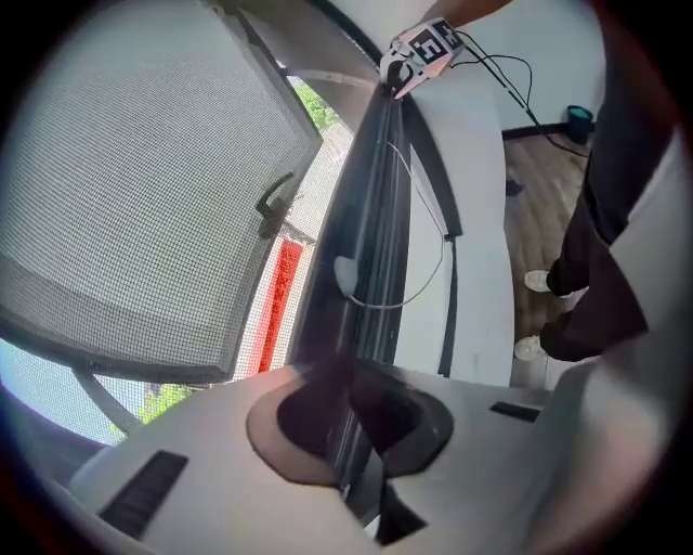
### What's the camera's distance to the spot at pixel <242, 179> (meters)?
0.316

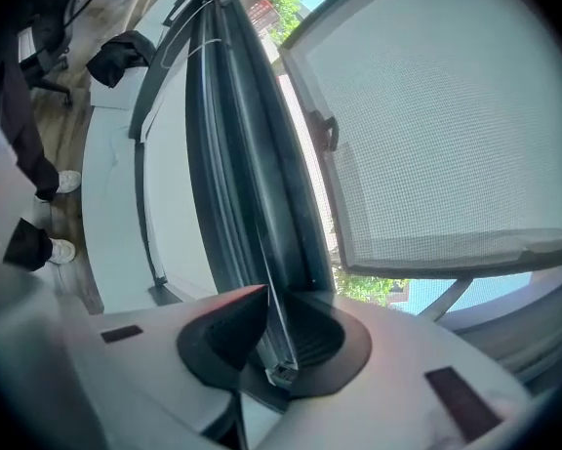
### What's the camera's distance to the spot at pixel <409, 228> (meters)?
0.272

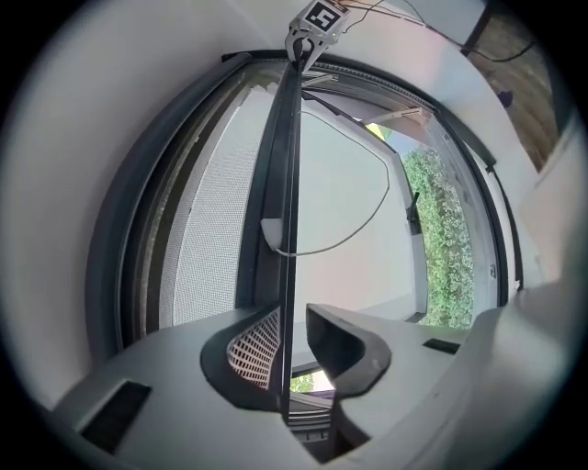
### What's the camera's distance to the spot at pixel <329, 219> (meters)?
0.327

